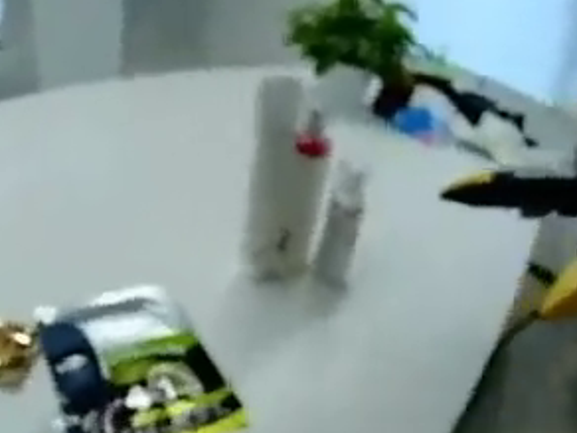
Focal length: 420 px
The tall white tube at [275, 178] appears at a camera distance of 331 millimeters.
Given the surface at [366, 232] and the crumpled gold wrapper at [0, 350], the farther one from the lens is the surface at [366, 232].
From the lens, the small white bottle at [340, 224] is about 364 millimeters away.
